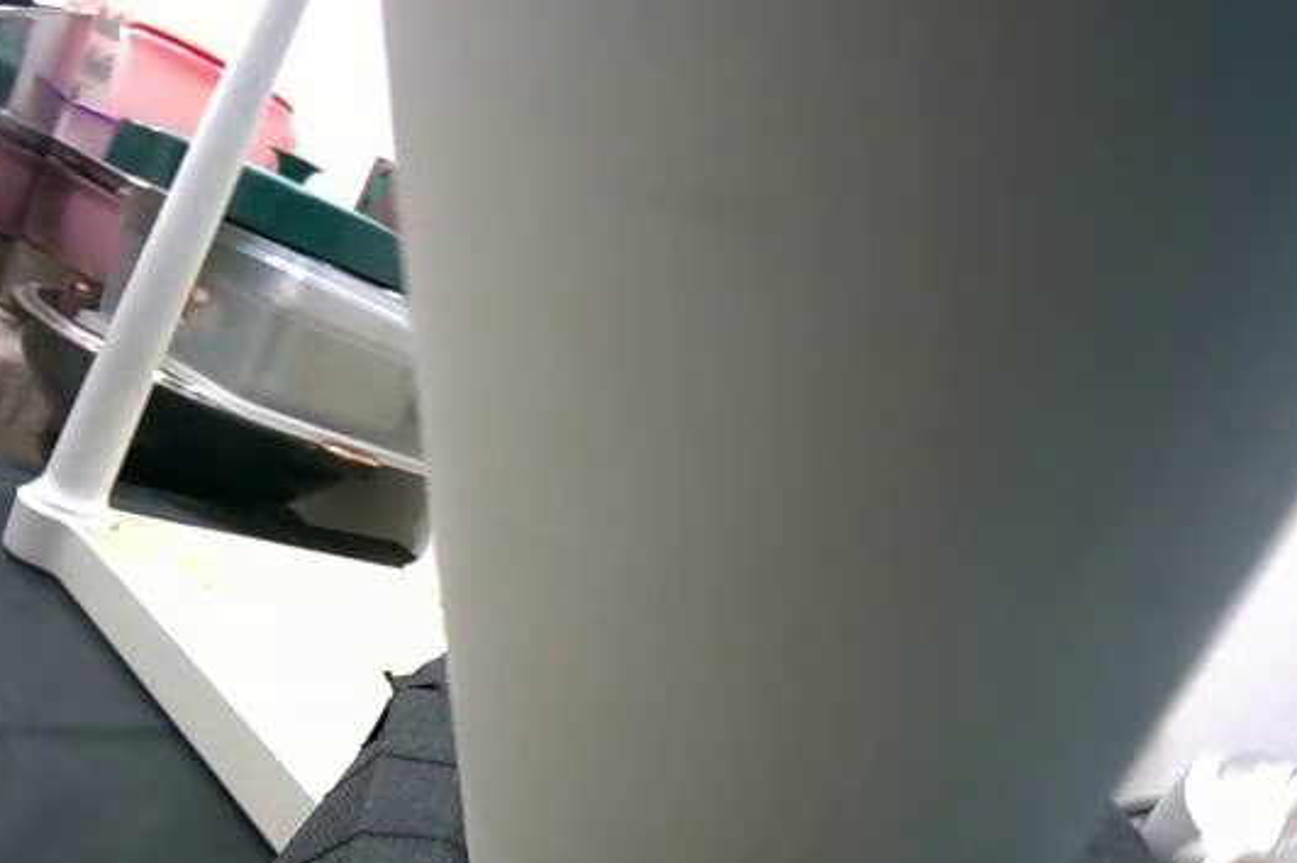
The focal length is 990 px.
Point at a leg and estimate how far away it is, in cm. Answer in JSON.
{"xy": [786, 518], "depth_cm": 4.3}
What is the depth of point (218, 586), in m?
0.591
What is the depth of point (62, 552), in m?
0.562
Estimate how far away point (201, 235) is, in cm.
56.2
